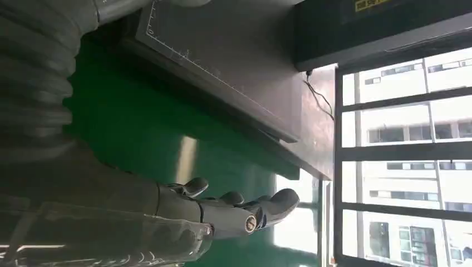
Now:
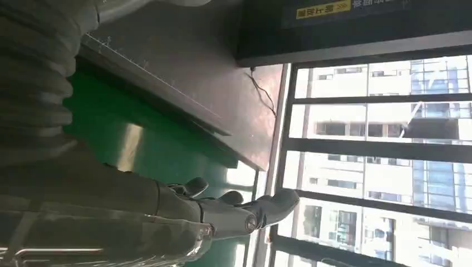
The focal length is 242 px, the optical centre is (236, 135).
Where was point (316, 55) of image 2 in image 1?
[385, 45]
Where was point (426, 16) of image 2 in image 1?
out of view
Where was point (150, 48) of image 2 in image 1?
[220, 56]
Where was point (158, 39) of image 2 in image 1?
[226, 47]
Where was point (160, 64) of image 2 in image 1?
[229, 71]
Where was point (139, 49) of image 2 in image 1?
[212, 58]
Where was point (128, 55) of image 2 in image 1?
[203, 64]
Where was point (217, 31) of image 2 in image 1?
[275, 37]
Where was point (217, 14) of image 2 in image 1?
[273, 20]
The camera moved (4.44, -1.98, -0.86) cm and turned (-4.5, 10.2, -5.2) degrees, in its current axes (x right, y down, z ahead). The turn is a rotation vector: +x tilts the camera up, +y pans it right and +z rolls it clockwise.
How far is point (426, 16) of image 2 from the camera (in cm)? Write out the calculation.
Match in image 1: out of view, so can't triangulate
Estimated depth ~ 34.5 cm
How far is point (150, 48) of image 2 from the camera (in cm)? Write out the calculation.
Match in image 1: (220, 56)
Lens distortion: small
Corrected for the turn = (220, 56) rotated by (4.5, -10.2, 5.2) degrees = (183, 29)
Parallax in x = 183 - 150 = 33 px
Pixels from centre = 183 - 236 = -53 px
Depth = (focal length * move right - pixels from centre * move ahead) / parallax = (242 * 4.44 - (-53) * (-0.86)) / 33 = (1074.48 - 45.58) / 33 = 1028.9 / 33 = 31.2 cm
